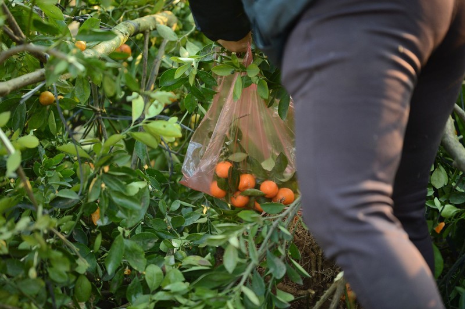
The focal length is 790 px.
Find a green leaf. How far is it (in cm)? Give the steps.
Location: (115, 255)
Endpoints: (109, 275), (120, 234)
Size in pixels = sqrt((120 - 109)^2 + (275 - 234)^2) = 42 px
Physical size ≈ 8.0 cm
Depth = focal length * physical size / size in pixels = 790 * 8.0 / 42 = 150.5 cm
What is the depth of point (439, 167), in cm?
182.4
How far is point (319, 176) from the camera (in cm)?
125.2
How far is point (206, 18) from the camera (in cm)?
154.0
